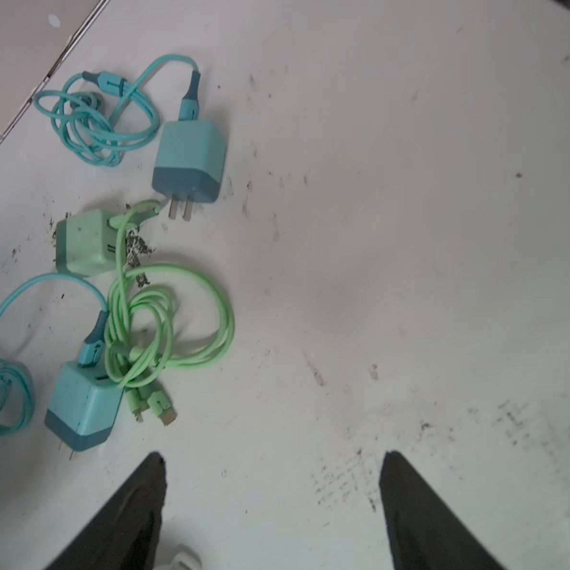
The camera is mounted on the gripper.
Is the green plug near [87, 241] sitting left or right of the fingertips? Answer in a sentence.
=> In the photo, the green plug near [87, 241] is found to the left of the gripper.
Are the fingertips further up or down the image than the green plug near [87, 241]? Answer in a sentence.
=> In the image, the fingertips appear further down.
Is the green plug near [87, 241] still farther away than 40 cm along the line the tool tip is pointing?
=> Nope.
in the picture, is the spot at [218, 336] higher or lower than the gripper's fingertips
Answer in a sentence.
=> The spot at [218, 336] is higher in the picture.
